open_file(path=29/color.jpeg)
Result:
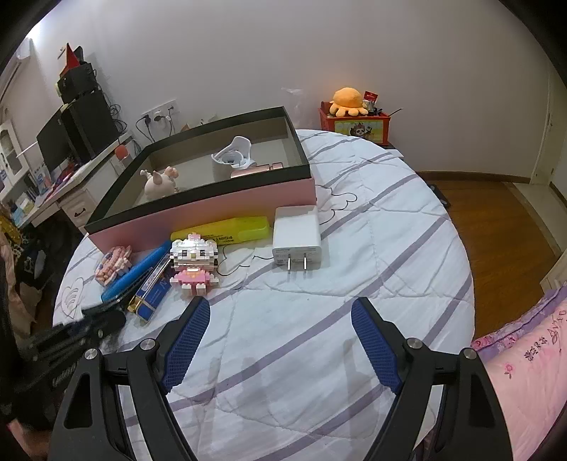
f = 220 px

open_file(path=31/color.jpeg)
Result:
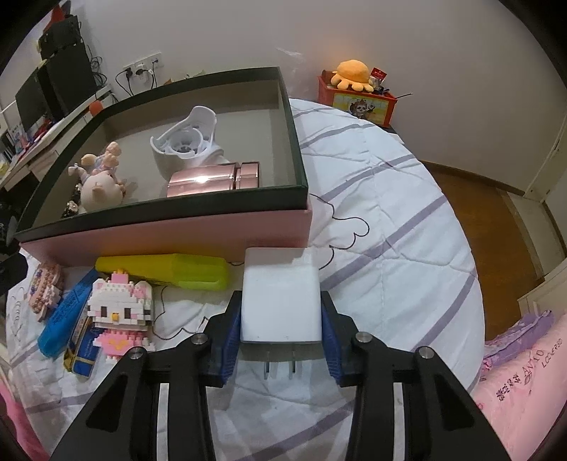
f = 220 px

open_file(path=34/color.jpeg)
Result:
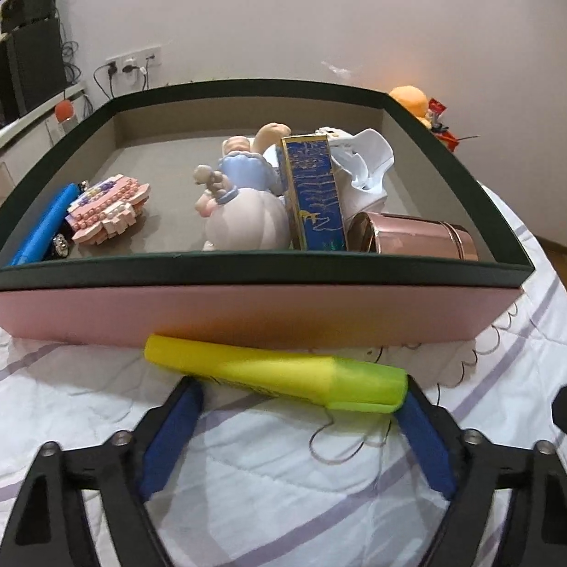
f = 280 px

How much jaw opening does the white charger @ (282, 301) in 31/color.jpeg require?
1.5 inches
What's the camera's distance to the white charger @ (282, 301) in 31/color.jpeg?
I'd estimate 4.0 inches.
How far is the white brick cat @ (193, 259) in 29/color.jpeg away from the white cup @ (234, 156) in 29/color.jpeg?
I get 5.7 inches.
